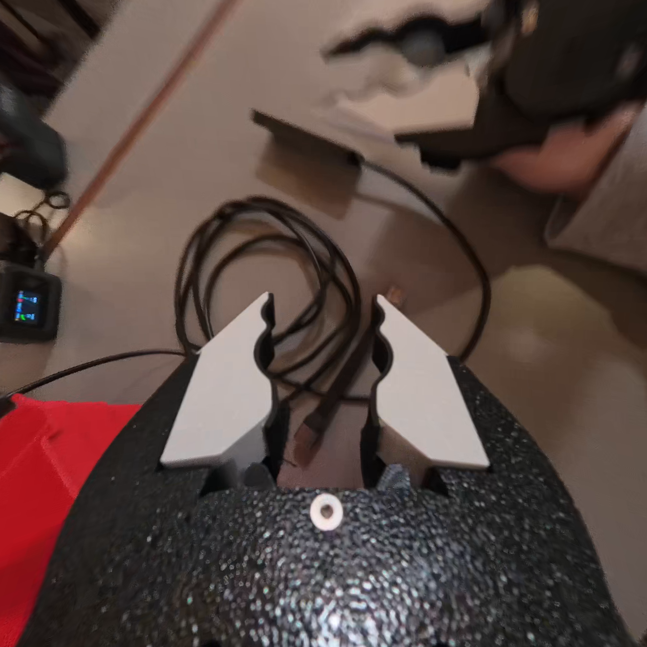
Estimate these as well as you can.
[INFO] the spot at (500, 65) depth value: 12.8 centimeters
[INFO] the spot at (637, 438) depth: 16.7 centimeters
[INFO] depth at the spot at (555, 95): 11.6 centimeters
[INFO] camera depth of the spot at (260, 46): 29.8 centimeters
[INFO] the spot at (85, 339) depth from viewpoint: 28.7 centimeters
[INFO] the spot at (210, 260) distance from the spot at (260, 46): 24.7 centimeters
